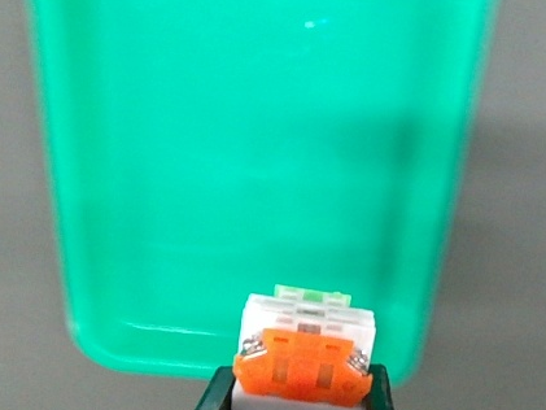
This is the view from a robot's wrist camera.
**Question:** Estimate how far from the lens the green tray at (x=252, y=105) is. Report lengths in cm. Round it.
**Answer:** The depth is 35 centimeters.

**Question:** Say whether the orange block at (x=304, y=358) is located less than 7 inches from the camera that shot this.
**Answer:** Yes.

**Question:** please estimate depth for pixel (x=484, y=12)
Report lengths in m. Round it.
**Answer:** 0.31 meters.

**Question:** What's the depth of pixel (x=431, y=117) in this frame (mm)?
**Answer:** The camera is 315 millimeters from pixel (x=431, y=117).

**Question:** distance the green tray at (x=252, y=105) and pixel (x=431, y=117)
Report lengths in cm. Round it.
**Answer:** I'd say 12 centimeters.

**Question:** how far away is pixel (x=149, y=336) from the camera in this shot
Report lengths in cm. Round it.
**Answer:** Maybe 42 centimeters.

